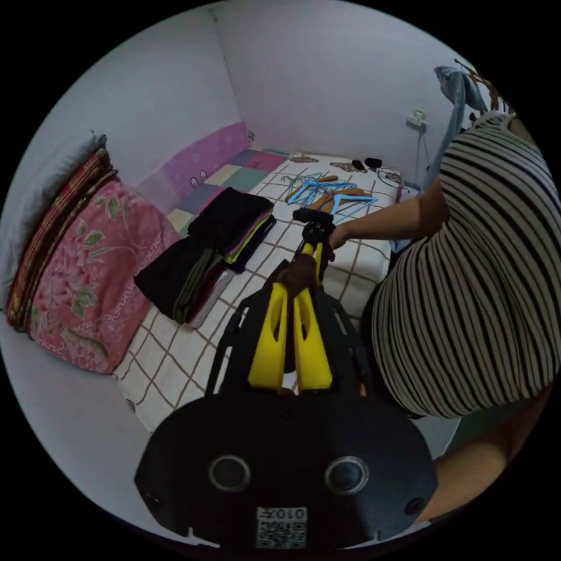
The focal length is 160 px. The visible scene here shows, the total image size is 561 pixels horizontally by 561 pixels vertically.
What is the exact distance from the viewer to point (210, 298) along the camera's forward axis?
2.643 feet

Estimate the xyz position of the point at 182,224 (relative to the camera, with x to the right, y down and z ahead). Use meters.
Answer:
(-0.857, -0.523, 1.184)

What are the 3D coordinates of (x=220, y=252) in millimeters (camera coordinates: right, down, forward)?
(-304, -167, 754)

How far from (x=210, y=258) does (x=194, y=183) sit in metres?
1.375

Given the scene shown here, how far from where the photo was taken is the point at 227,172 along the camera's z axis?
5.100 feet

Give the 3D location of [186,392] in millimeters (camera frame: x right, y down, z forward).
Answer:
(-472, 515, 619)

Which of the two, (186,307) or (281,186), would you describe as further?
(281,186)

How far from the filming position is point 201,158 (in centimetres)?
136.2

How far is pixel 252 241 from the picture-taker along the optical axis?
2.956 ft

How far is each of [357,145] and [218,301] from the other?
207.1cm

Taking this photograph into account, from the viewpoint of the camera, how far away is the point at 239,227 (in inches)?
31.97

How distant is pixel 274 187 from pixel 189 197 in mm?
902

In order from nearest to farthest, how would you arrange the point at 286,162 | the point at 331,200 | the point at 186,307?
the point at 186,307 < the point at 331,200 < the point at 286,162

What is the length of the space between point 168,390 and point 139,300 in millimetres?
520

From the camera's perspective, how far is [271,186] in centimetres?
136.6

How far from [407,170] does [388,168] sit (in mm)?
223

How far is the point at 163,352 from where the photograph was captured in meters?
0.735

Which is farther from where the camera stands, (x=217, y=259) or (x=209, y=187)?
(x=209, y=187)

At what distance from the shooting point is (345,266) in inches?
34.64

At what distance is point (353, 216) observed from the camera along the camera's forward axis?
105.8 cm

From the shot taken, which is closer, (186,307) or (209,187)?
(186,307)

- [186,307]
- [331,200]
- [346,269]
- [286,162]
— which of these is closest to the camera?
[186,307]

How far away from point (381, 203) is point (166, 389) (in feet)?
6.288
